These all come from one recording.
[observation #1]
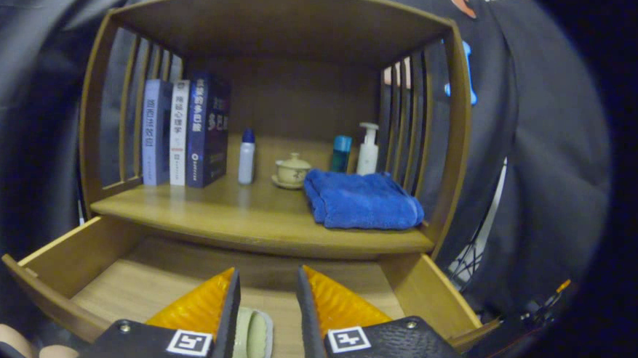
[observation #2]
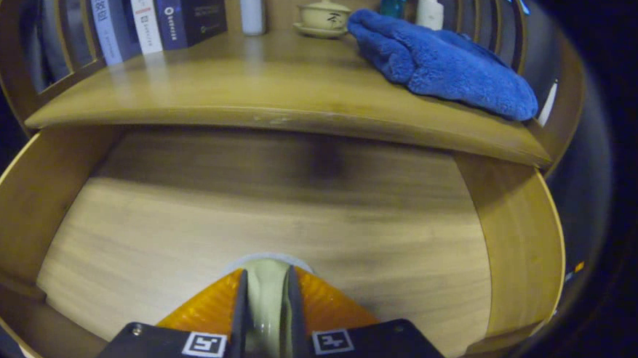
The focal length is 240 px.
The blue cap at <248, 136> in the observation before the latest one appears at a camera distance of 0.51 meters.
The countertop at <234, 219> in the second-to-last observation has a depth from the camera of 0.32 meters.
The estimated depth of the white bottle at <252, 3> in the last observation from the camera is 0.24 meters.
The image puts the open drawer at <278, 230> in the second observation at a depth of 0.21 meters.
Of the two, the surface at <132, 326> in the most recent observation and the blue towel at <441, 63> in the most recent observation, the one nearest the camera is the surface at <132, 326> in the most recent observation.
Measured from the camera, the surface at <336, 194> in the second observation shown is 0.25 meters away.
